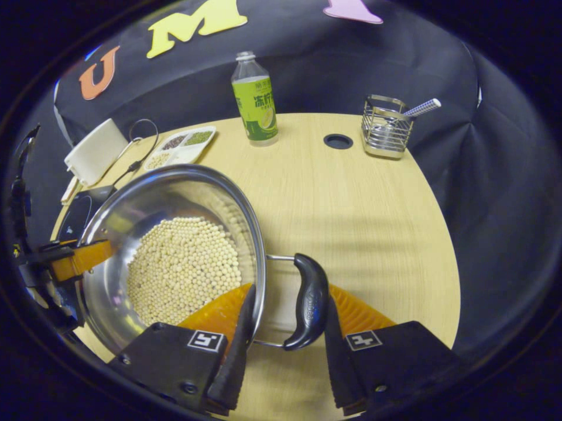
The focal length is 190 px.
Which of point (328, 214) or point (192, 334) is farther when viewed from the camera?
point (328, 214)

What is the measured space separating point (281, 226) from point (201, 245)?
10.4 centimetres

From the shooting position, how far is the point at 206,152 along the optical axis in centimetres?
36.1

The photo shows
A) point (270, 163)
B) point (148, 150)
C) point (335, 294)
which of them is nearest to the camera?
point (335, 294)

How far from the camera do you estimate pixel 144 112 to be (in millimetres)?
463

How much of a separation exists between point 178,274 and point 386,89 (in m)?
0.70

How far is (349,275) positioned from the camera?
0.18 metres

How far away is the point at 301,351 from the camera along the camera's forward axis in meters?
0.13

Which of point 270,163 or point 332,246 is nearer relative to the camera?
point 332,246

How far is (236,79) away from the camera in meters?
0.23

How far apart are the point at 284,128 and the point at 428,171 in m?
0.64

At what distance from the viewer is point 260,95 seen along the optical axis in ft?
0.82

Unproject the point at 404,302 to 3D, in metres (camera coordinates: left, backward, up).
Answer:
(-0.136, -0.149, -0.113)

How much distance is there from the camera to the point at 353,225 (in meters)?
0.22

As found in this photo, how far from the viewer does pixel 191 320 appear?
0.260 feet

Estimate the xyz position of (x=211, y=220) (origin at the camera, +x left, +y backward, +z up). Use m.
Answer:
(0.085, -0.218, -0.013)

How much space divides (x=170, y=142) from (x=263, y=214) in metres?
0.37

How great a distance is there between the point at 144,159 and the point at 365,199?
530 mm

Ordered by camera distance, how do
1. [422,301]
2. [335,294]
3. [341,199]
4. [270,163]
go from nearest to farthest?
[335,294]
[422,301]
[341,199]
[270,163]

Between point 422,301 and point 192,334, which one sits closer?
point 192,334

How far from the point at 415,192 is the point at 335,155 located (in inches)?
6.12

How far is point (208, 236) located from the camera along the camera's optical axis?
0.704ft

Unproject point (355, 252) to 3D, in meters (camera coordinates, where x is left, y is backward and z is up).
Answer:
(-0.086, -0.198, -0.054)
